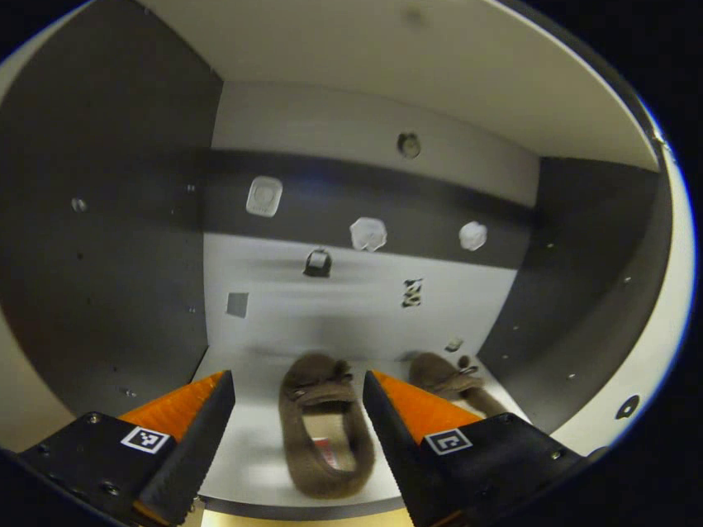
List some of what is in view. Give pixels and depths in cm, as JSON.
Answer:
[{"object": "cabinet", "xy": [102, 235], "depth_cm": 10.3}]

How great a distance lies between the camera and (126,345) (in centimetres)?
13.5

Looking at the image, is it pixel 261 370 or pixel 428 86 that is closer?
pixel 428 86

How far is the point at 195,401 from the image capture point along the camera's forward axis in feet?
0.299

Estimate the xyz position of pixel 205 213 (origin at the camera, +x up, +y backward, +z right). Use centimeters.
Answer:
(7.0, -27.9, -17.5)

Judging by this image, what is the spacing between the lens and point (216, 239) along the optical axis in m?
0.296

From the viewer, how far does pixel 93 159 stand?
0.255ft

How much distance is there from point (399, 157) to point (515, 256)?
272mm

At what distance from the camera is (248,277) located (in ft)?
1.062

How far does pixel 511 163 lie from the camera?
31.9cm

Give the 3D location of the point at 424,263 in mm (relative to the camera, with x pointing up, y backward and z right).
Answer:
(-1, -365, 104)

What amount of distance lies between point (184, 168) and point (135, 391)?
0.780ft

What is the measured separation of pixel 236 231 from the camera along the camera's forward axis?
299 mm

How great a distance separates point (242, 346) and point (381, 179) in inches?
13.28

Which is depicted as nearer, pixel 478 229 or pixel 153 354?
pixel 153 354

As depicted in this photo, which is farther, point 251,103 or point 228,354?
point 228,354

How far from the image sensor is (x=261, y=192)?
286mm

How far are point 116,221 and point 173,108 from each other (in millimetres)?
117
